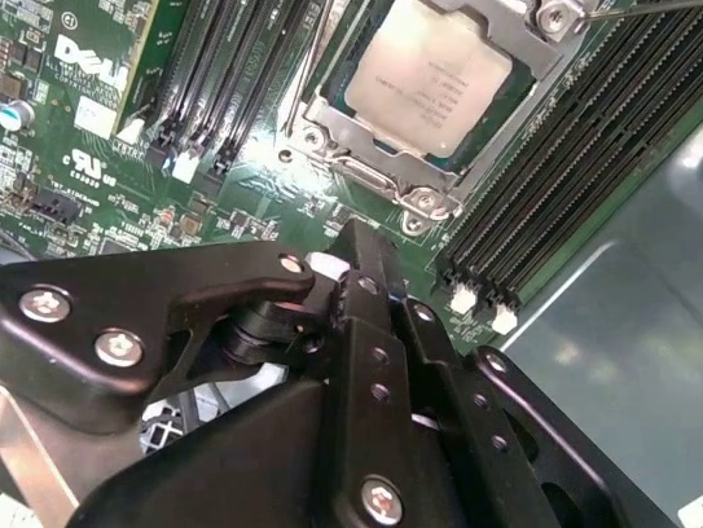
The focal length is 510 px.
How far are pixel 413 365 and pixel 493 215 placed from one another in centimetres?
10.9

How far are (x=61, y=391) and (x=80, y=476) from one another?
0.011m

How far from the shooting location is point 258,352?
107 millimetres

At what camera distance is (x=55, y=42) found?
169 mm

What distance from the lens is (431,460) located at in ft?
0.275

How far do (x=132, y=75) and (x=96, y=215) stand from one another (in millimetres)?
81

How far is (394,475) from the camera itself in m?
0.066

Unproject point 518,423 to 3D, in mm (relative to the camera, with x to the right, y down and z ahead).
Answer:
(35, 33, 107)

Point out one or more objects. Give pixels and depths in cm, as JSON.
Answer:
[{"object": "green motherboard", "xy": [71, 141], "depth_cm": 18.7}]

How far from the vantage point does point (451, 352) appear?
117 mm

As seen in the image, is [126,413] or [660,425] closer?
[126,413]

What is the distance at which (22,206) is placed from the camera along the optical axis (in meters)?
0.201

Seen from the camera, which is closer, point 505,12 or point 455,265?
point 505,12

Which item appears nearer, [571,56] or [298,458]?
[298,458]

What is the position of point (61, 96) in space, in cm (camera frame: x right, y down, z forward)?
(-10.3, -6.0, 17.8)

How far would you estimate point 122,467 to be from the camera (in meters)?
0.063

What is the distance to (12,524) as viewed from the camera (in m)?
0.190

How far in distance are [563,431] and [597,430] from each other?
7.3 cm
